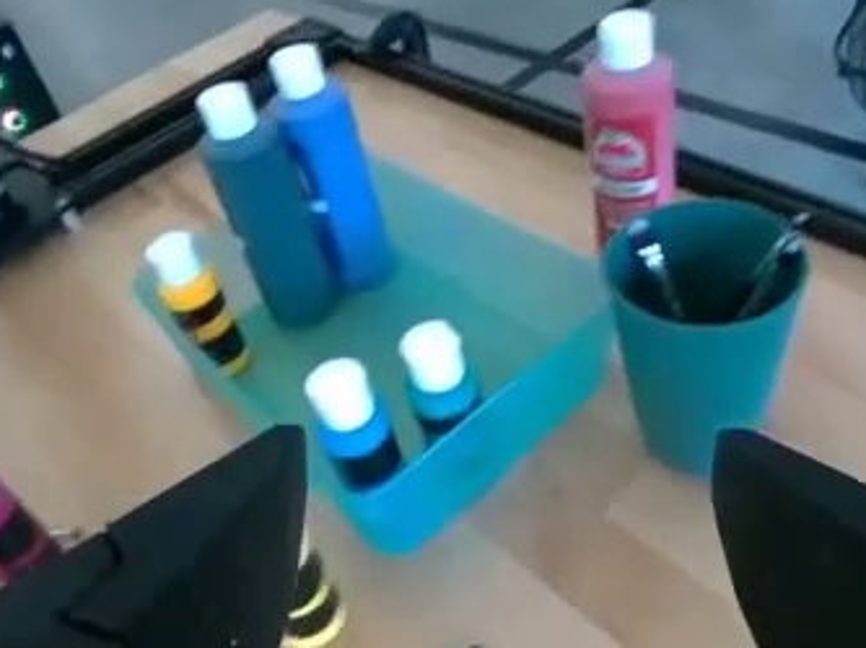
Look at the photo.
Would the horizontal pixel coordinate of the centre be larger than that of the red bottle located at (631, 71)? No
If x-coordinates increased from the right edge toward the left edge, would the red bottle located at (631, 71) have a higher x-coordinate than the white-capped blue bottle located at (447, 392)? No
